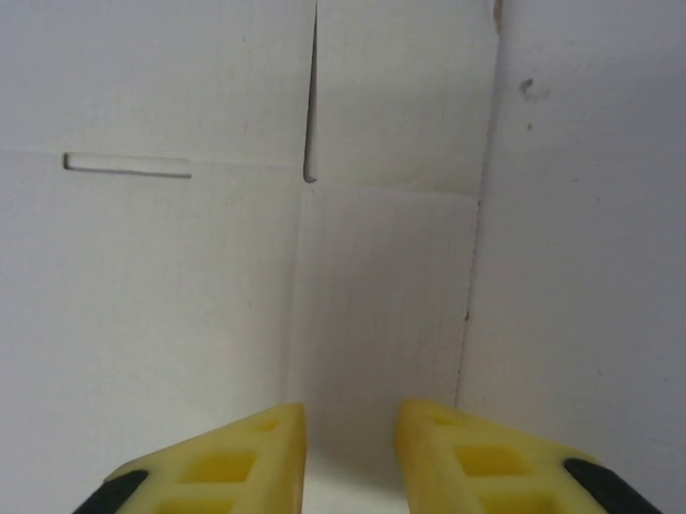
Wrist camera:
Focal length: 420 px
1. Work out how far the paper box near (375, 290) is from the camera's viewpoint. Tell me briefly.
9 centimeters, roughly.
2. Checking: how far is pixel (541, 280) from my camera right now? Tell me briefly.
About 8 centimeters.
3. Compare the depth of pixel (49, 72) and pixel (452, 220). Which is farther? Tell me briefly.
The more distant is pixel (49, 72).
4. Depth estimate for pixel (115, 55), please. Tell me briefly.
I'd estimate 10 centimeters.
